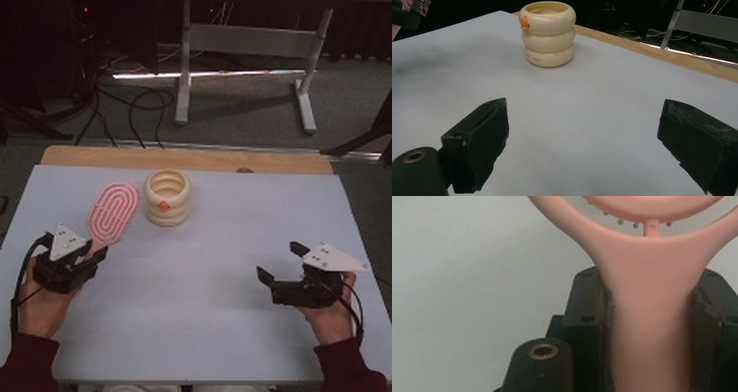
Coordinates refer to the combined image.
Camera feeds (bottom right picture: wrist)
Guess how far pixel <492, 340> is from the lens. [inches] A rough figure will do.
Approximately 9in
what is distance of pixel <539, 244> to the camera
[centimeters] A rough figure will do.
Approximately 26cm
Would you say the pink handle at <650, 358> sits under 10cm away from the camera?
Yep
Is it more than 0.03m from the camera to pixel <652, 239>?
Yep
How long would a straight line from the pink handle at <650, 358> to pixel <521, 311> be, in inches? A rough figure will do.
Approximately 6in
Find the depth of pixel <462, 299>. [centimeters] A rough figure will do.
Approximately 25cm
